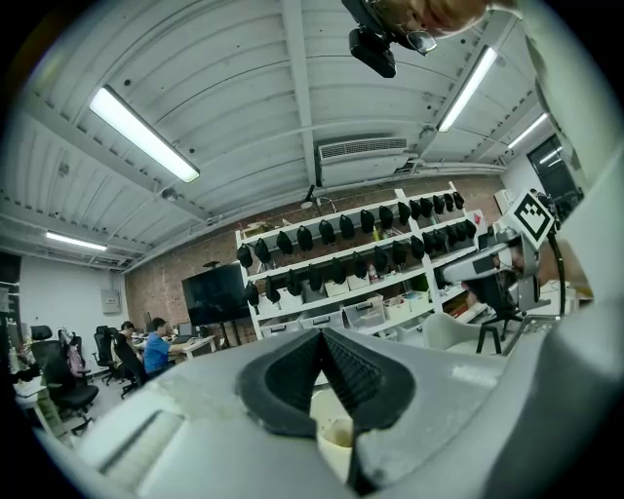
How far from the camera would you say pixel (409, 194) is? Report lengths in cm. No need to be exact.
220cm or so.
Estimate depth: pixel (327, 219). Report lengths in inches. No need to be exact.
59in or so.
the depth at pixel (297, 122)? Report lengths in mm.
1285mm, roughly.
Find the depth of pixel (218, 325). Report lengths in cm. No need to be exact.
Pixel (218, 325) sits about 200cm away.
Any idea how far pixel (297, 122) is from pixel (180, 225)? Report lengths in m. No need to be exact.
My estimate is 2.90m.
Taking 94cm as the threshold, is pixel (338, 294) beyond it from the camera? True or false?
true
